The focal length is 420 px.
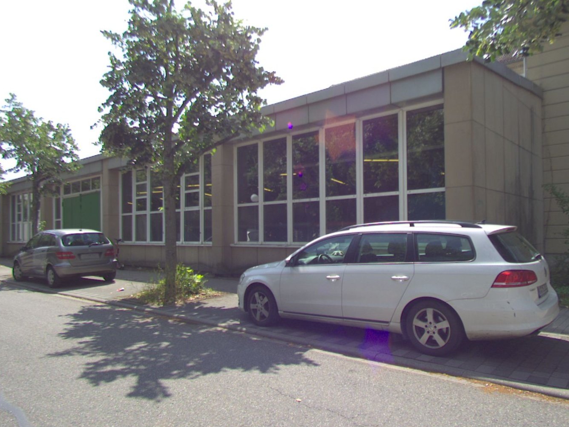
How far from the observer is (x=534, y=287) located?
4200mm

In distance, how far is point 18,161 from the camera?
1525 centimetres

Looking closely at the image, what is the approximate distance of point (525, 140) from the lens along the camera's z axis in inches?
422

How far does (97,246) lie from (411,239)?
407 inches

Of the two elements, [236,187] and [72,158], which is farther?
[72,158]

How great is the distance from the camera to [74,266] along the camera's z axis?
1212 centimetres

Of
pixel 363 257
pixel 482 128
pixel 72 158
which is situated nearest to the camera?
pixel 363 257

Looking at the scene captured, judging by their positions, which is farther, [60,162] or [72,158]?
[72,158]

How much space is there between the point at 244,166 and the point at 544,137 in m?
9.10

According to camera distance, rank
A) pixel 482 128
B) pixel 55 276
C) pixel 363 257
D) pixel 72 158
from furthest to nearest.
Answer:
pixel 72 158 > pixel 55 276 > pixel 482 128 > pixel 363 257

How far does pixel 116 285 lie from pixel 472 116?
9.61m

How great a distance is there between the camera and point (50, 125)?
675 inches

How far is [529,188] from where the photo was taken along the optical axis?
1089cm

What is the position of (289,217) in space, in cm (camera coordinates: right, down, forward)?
(14, 13, 1174)

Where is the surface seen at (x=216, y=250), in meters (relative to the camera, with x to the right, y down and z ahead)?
(-2.08, 1.12, 13.25)

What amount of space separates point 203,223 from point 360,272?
1012cm

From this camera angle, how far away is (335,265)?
5.51m

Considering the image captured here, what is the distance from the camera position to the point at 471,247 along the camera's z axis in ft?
15.1

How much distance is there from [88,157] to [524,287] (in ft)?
63.2

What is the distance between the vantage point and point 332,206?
10841mm

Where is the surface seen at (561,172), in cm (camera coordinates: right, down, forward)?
(808, -115, 1194)

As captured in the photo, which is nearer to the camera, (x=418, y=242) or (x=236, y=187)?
(x=418, y=242)

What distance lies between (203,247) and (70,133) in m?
7.26
